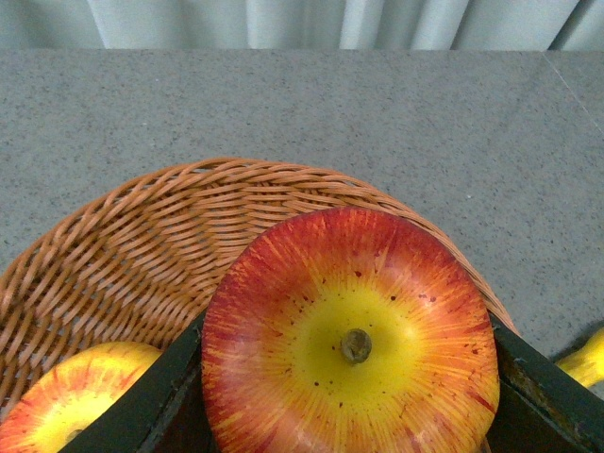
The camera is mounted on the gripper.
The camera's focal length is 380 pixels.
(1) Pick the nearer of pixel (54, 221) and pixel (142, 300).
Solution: Pixel (142, 300).
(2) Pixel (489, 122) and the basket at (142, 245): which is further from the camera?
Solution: Pixel (489, 122).
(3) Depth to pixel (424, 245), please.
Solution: 3.0 inches.
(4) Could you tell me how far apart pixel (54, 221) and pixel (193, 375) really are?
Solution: 9.3 inches.
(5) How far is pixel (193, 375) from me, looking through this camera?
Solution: 2.8 inches.
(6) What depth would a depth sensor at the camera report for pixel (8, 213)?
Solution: 10.0 inches.
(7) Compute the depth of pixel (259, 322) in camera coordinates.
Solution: 2.8 inches.
